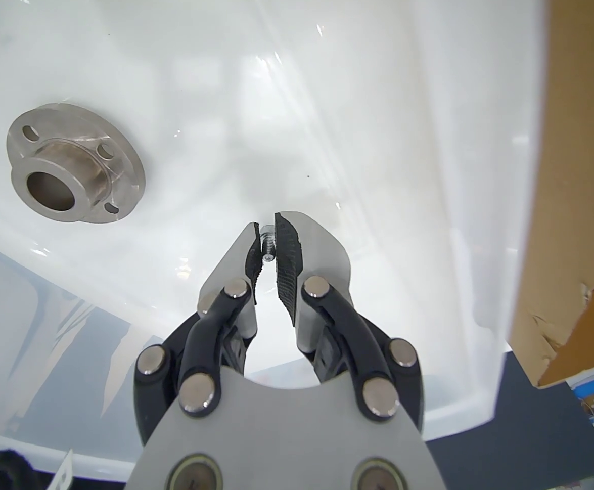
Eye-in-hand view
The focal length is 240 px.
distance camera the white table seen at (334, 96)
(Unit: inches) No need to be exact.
~4 inches.
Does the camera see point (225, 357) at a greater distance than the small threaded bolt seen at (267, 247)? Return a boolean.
False
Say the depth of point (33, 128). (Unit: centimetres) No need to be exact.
~8 centimetres.
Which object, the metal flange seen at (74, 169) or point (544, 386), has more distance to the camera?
Point (544, 386).
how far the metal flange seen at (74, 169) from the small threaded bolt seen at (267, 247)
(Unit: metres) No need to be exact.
~0.08 metres.
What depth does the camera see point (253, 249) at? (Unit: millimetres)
~108 millimetres.
